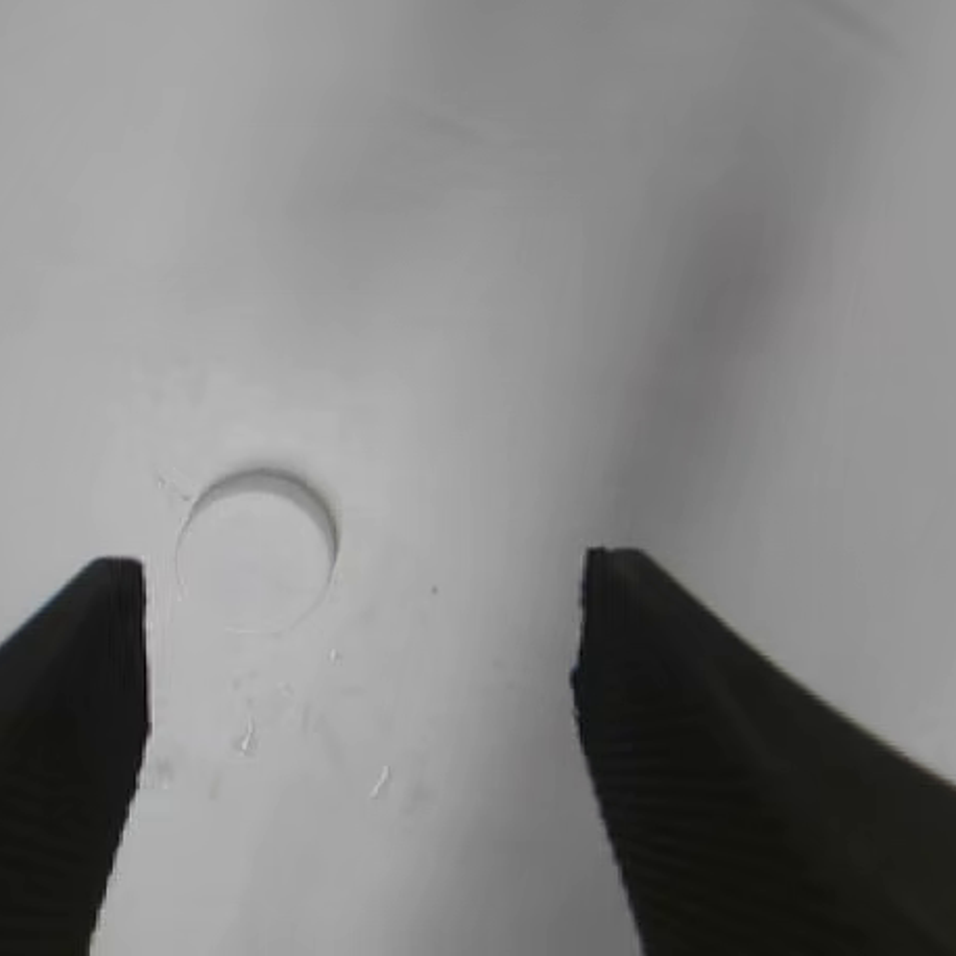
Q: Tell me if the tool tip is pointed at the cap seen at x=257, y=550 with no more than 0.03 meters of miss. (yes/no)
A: no
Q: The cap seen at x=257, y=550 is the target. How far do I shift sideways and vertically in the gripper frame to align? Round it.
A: It's 3 centimeters to the left and 6 centimeters down in the gripper's frame.
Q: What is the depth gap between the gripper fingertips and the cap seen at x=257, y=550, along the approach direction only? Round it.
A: 12 centimeters more.
